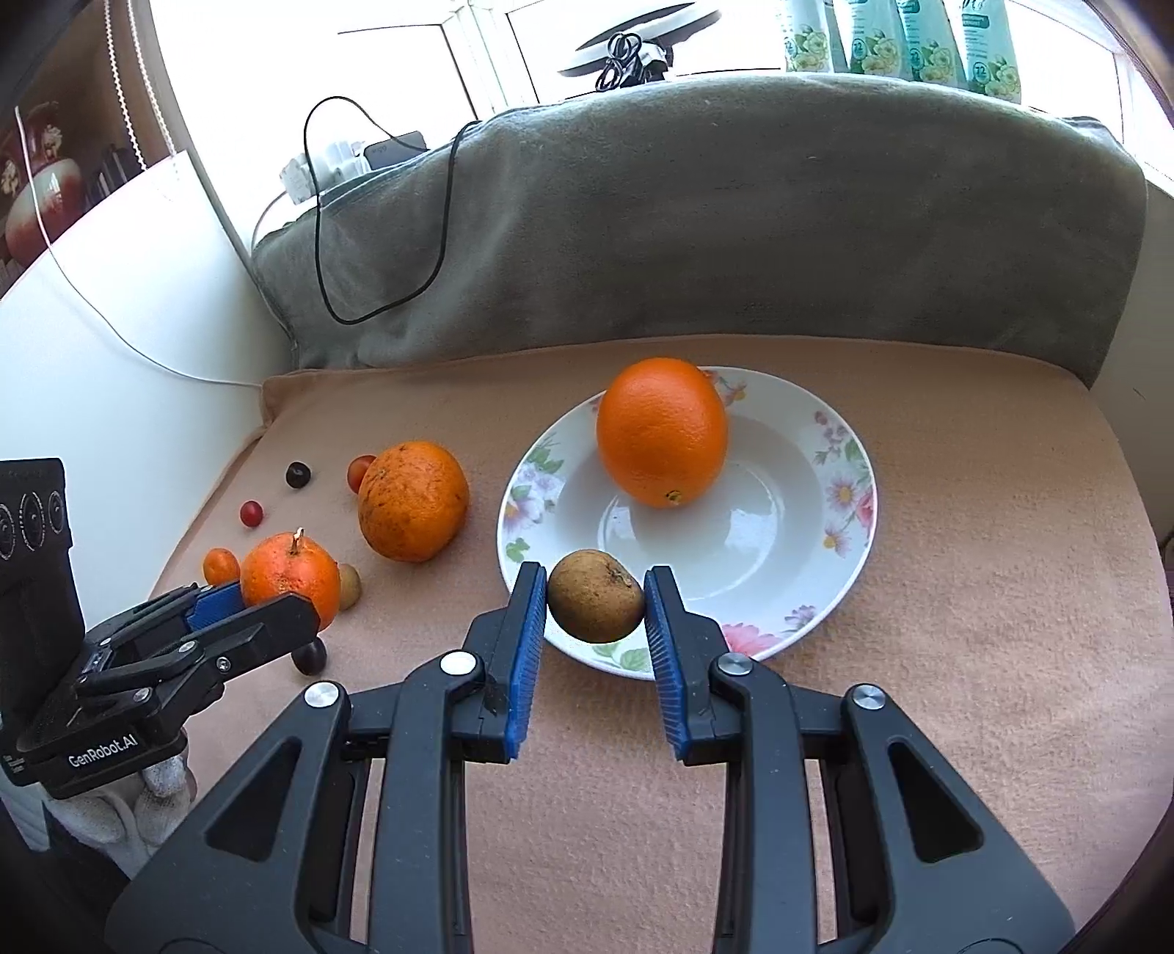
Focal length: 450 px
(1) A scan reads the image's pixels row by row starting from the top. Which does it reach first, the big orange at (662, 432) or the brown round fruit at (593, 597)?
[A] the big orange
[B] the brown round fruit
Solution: A
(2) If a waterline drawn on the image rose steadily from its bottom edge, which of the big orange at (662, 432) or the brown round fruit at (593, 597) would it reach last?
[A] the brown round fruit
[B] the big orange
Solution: B
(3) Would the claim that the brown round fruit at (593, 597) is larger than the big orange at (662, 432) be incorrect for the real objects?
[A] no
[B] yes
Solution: B
